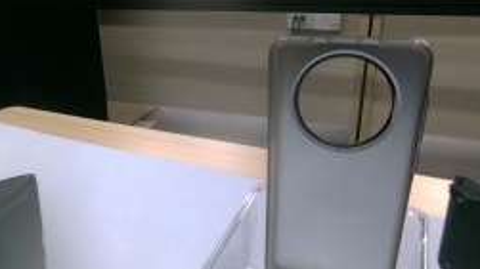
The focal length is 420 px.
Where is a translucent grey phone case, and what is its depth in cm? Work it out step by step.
Pixel: (339, 186)
Endpoints: (271, 171), (412, 174)
Size in pixels = √((412 − 271)² + (174 − 171)²) = 141 px
Real size ≈ 7.7 cm
Distance = focal length × real size ÷ size in pixels = 420 × 7.7 ÷ 141 = 22.9 cm
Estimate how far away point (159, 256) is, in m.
0.32
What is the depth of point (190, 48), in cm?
160.7
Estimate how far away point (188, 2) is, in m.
1.13
